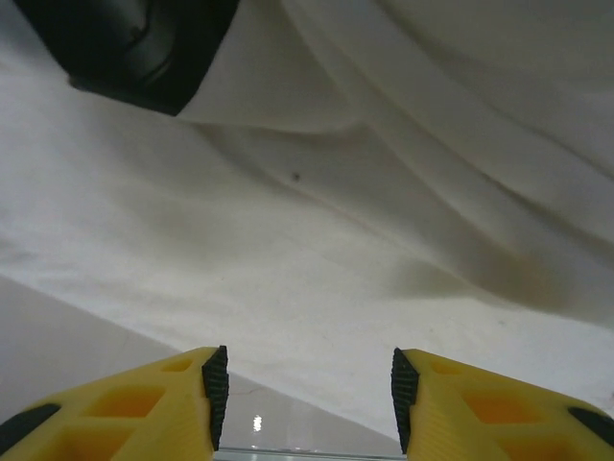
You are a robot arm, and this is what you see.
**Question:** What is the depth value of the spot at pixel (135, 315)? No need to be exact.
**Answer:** The spot at pixel (135, 315) sits about 14 cm away.

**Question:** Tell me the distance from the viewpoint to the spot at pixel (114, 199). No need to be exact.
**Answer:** It's about 10 cm away.

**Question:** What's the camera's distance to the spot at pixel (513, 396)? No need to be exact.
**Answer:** Approximately 7 cm.

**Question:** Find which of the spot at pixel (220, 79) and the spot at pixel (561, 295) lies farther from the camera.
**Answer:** The spot at pixel (561, 295) is the farther one.

